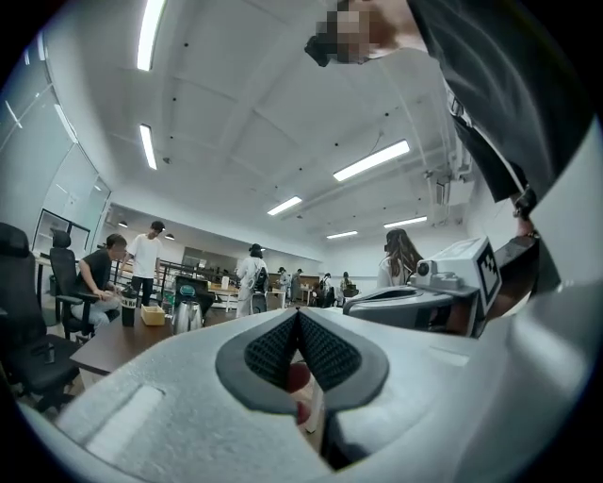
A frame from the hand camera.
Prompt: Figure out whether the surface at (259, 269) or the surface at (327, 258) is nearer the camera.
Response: the surface at (259, 269)

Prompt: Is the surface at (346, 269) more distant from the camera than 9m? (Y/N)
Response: N

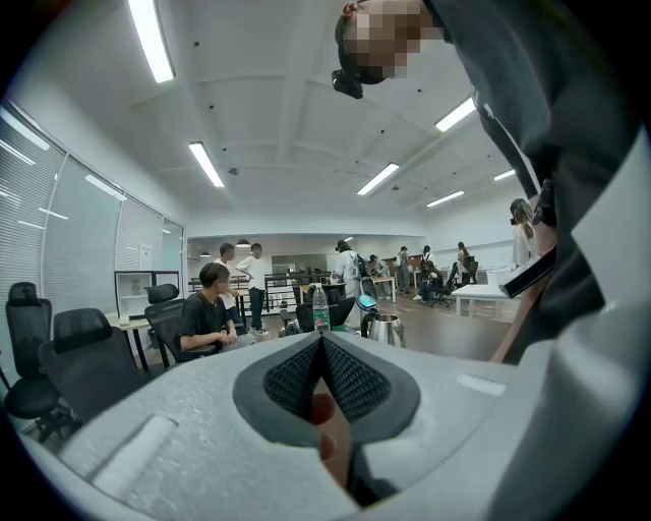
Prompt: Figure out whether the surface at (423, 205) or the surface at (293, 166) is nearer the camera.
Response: the surface at (293, 166)

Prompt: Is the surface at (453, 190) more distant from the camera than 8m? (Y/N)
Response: N

